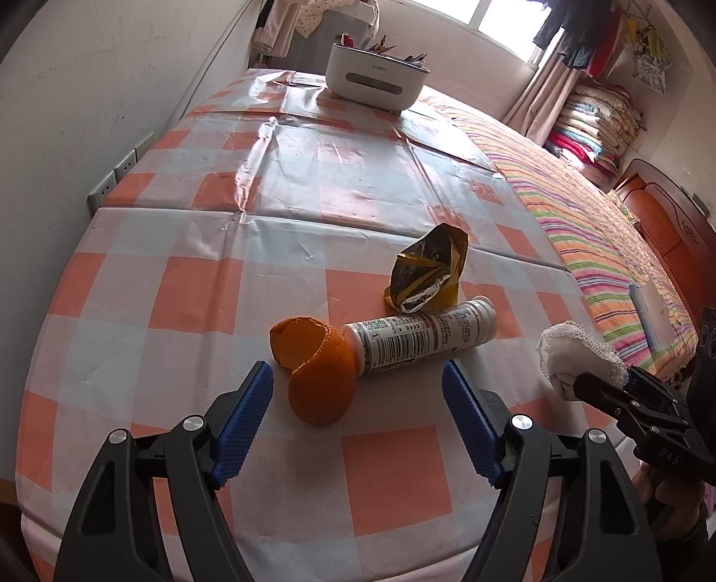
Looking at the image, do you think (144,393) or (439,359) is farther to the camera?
(439,359)

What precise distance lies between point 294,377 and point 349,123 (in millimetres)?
416

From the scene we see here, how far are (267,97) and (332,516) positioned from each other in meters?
0.57

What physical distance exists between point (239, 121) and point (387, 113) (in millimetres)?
317

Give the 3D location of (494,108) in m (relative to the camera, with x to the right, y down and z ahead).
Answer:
(1.317, -1.763, 2.105)

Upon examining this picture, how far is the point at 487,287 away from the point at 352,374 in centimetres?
17.1

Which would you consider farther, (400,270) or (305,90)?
(305,90)

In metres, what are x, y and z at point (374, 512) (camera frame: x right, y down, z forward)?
(0.009, 0.110, 0.111)

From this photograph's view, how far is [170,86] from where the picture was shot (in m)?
0.44

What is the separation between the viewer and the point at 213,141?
0.27 m

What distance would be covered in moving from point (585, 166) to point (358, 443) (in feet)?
8.99

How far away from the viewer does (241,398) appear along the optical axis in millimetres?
87

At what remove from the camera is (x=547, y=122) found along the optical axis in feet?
6.12

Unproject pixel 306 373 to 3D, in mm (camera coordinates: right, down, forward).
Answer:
(-22, 35, 117)

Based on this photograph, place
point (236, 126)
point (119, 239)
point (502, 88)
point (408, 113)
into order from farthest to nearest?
1. point (502, 88)
2. point (408, 113)
3. point (236, 126)
4. point (119, 239)

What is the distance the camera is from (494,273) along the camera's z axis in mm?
260

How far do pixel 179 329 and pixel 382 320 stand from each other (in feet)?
0.38

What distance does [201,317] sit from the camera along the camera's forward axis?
149 mm

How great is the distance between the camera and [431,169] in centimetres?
37.2

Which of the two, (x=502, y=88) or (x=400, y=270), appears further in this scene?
(x=502, y=88)

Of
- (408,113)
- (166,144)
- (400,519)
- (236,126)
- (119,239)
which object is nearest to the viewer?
(400,519)

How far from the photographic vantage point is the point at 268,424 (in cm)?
12.6

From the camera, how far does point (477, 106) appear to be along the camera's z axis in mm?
2116
